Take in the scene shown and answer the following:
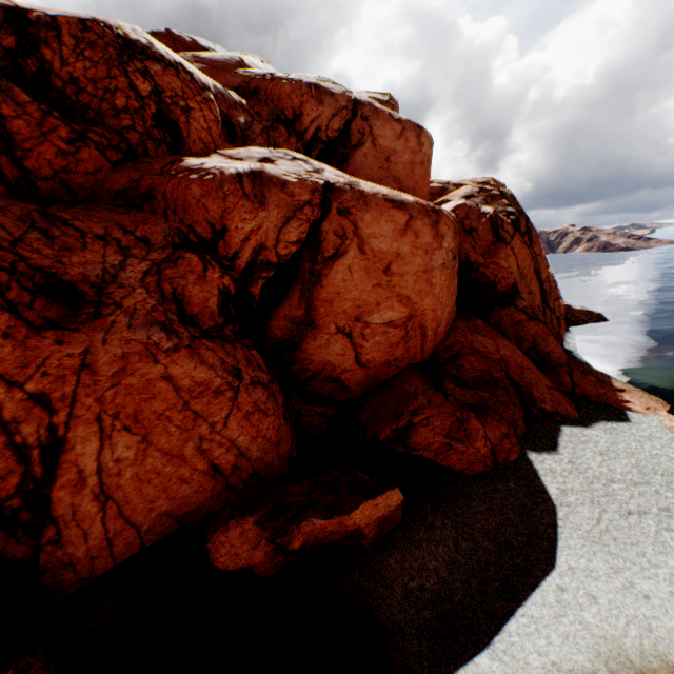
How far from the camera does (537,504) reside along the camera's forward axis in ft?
41.8

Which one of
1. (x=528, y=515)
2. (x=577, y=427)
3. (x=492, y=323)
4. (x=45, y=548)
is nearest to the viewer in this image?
(x=45, y=548)

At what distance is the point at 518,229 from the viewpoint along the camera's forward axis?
86.5 ft

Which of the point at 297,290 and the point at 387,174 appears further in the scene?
the point at 387,174

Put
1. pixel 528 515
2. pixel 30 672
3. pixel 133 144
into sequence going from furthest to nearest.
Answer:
pixel 133 144 > pixel 528 515 > pixel 30 672

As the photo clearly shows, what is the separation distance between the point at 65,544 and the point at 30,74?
17.9 metres

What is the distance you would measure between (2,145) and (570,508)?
2594cm

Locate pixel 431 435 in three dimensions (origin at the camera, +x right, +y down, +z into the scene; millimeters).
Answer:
(4034, 4214, 14422)

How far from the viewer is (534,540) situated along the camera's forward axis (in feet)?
38.0

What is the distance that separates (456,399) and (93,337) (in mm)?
14630

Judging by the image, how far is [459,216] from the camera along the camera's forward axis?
22.8 meters

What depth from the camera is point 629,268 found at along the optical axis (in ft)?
251

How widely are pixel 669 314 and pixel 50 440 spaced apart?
56.0 metres

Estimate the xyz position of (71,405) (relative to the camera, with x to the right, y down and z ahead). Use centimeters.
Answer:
(-785, 204, 995)

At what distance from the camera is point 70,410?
9914 mm

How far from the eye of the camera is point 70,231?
11344 mm

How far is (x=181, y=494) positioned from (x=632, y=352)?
3679 centimetres

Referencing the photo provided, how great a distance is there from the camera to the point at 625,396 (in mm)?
20984

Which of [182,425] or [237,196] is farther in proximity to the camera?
[237,196]

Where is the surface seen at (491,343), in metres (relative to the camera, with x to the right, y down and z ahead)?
(8.83, 0.39, 19.28)

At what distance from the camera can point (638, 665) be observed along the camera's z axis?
8266mm

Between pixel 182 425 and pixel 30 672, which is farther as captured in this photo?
pixel 182 425

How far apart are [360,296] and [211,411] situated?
901 centimetres
